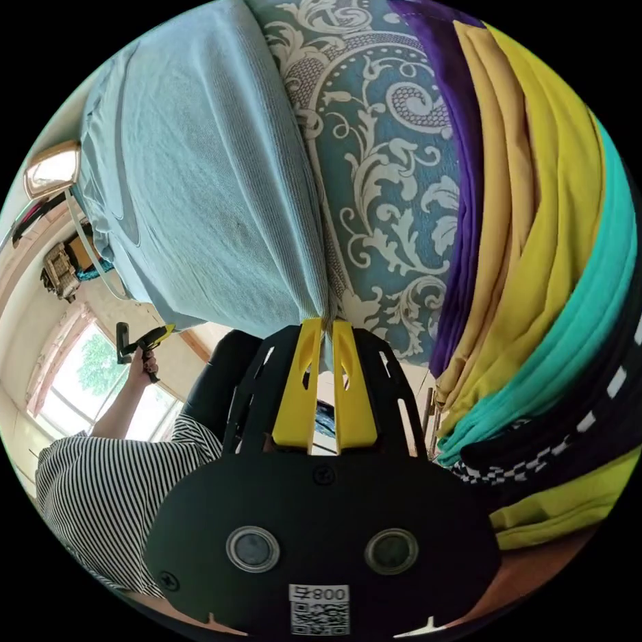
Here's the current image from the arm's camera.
Query: Which is closer to the camera if you compare pixel x=205, y=379 and pixel x=348, y=220?
Result: pixel x=348, y=220
Query: how far away is pixel x=366, y=291 from the camera in this shot
Measure in m. Leave out the unit.
Result: 0.193
Query: Compute the depth difference, pixel x=442, y=299 minus pixel x=460, y=230. Measure in m. Leave out the unit.
Result: 0.049
Query: From the camera, how far is pixel x=349, y=253 in m? Leave out the unit.
Result: 0.173
Query: Determine whether pixel x=449, y=290 is positioned at a distance of less than 0.06 metres from the camera.
Result: no
Query: For the log: distance between pixel x=366, y=291 and pixel x=348, y=220 in m? Leave out the unit.
Result: 0.074
Query: Distance from pixel x=460, y=230 to pixel x=205, y=379 in m? Leave out the unit.
Result: 0.609
